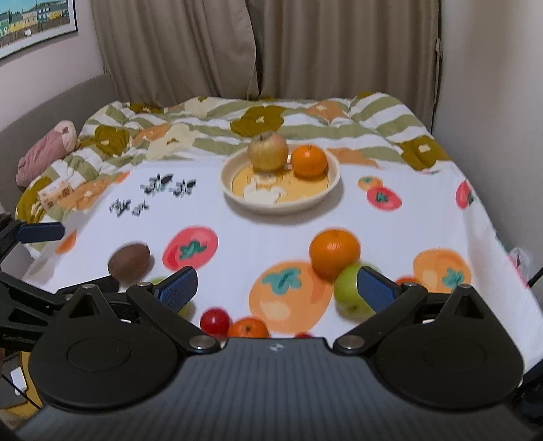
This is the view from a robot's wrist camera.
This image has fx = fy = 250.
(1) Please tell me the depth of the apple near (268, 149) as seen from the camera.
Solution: About 411 mm from the camera.
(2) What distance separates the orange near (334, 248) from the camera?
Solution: About 262 mm.
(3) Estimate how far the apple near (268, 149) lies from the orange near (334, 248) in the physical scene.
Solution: Approximately 218 mm.
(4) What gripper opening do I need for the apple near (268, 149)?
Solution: Maybe 67 mm.
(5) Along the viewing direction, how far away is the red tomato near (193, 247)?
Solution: I'd say 334 mm.
